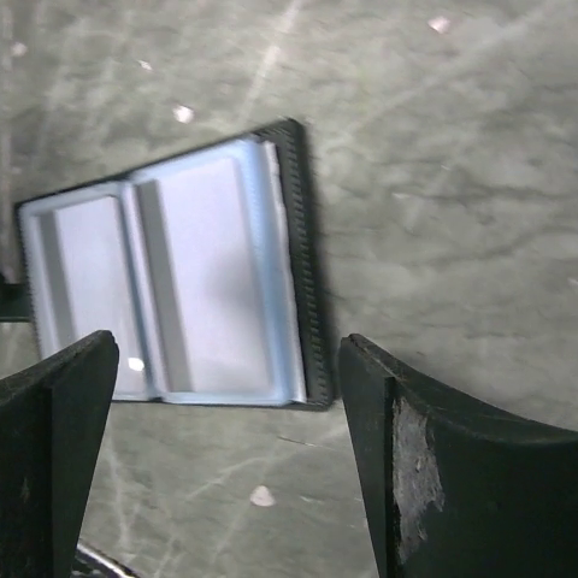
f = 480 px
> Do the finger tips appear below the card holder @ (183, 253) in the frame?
Yes
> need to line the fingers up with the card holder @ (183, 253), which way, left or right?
Left
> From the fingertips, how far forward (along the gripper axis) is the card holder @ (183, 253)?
Around 1.7 in
